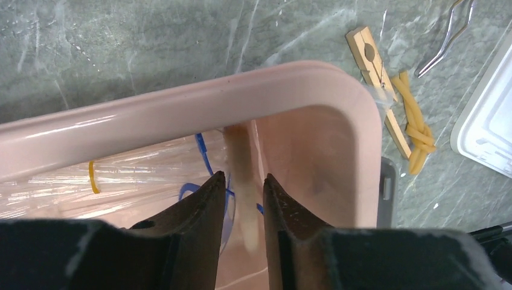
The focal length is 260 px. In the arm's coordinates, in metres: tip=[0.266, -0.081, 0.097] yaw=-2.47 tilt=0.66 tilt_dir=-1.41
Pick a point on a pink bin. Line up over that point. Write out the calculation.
Pink bin: at (181, 109)
Spot straight below the gripper: (215, 139)
Gap right in the picture ≈ -0.037 m
Gap up in the picture ≈ 0.051 m
Picture right, in the arm's axes = (cos(yaw), sin(yaw)) = (cos(-2.47), sin(-2.47)) = (-0.783, -0.622)
Picture up, in the arm's axes = (-sin(yaw), cos(yaw)) = (0.622, -0.783)
Move = gap right × picture right + gap up × picture up = -0.037 × (-0.783, -0.622) + 0.051 × (0.622, -0.783) = (0.061, -0.017) m
Target = tip + move = (0.266, -0.081) + (0.061, -0.017) = (0.327, -0.098) m
Length of the move = √(0.061² + (-0.017)²) = 0.063 m
Lined up before the move (within 0.02 m)? 0.063 ≥ 0.02, so no
